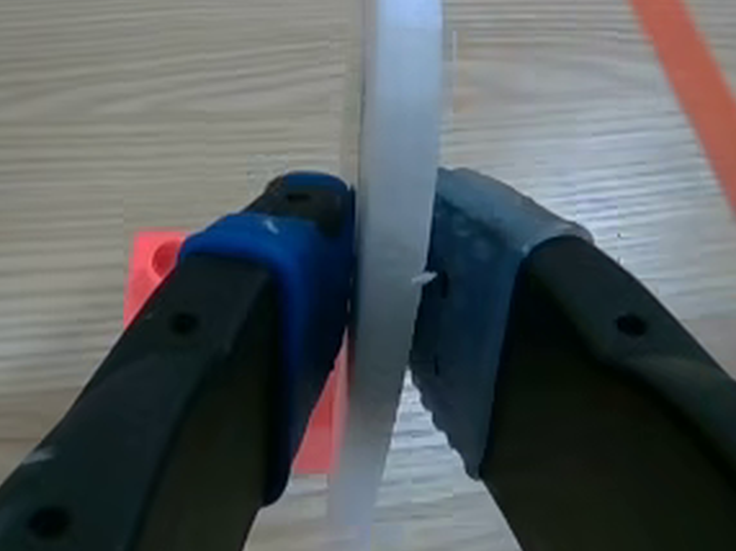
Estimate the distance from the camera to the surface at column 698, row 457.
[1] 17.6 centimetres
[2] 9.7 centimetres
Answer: [2]
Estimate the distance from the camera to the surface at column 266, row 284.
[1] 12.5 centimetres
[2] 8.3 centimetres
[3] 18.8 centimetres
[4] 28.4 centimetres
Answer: [1]
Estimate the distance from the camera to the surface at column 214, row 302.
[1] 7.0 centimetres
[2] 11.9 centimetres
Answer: [2]
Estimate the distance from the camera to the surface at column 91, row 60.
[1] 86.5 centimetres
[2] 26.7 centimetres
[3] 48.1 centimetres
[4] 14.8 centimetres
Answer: [2]
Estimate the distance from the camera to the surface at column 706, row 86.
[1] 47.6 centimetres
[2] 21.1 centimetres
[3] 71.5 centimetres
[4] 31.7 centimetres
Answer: [4]
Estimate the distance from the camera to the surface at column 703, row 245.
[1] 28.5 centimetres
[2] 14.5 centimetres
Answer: [1]
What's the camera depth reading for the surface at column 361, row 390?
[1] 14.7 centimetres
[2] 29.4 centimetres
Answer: [1]
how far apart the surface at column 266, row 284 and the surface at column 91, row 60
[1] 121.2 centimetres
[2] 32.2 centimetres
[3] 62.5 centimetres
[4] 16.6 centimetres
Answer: [4]
